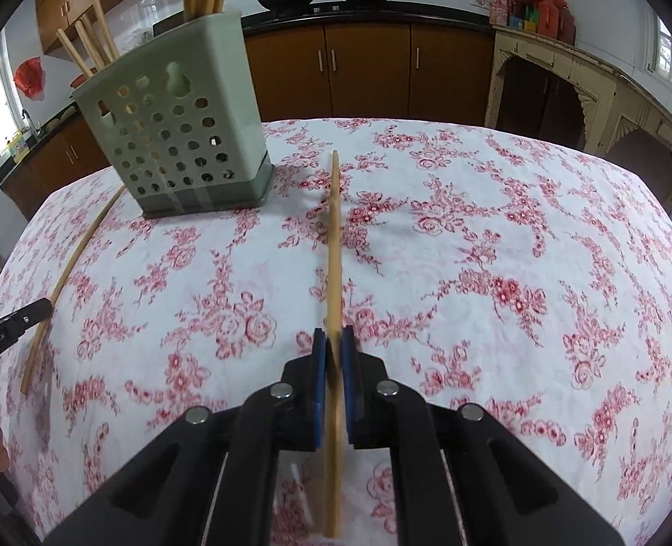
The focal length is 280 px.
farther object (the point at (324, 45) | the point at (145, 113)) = the point at (324, 45)
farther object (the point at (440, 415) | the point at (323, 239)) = the point at (323, 239)
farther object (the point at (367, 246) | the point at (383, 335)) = the point at (367, 246)
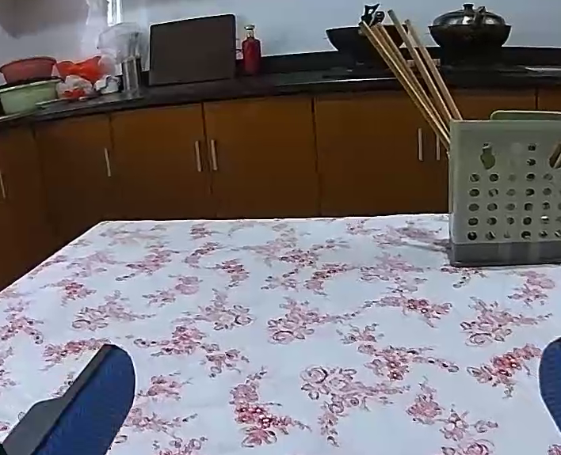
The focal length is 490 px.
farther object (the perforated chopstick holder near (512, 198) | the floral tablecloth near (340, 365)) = the perforated chopstick holder
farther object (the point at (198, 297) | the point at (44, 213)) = the point at (44, 213)
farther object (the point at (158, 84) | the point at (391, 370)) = the point at (158, 84)
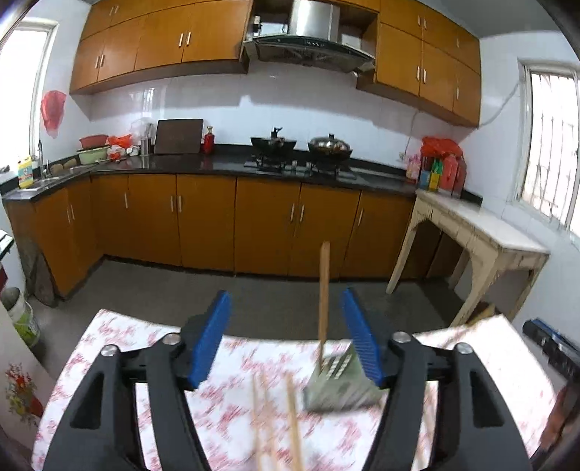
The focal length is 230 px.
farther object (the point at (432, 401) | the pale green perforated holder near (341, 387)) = the point at (432, 401)
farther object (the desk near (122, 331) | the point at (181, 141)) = the point at (181, 141)
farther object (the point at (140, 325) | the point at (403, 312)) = the point at (403, 312)
